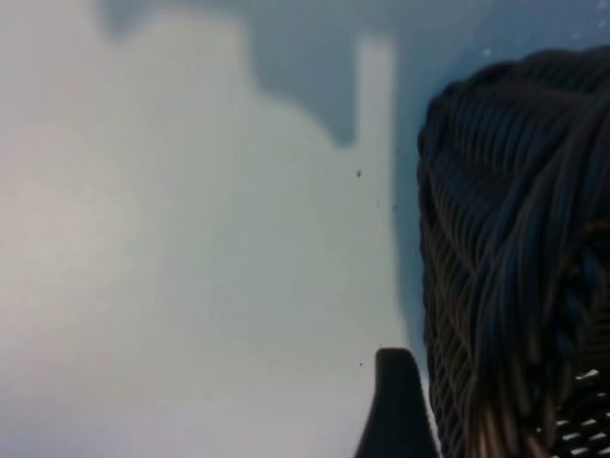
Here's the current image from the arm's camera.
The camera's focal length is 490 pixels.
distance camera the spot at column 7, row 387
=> 7.9 in
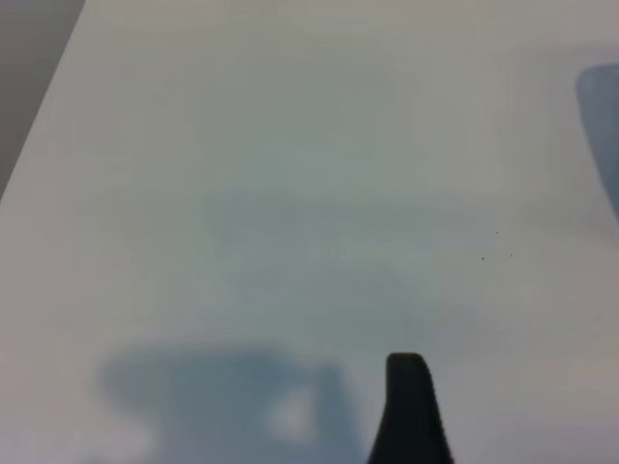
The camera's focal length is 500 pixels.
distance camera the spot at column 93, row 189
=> 12.2 in
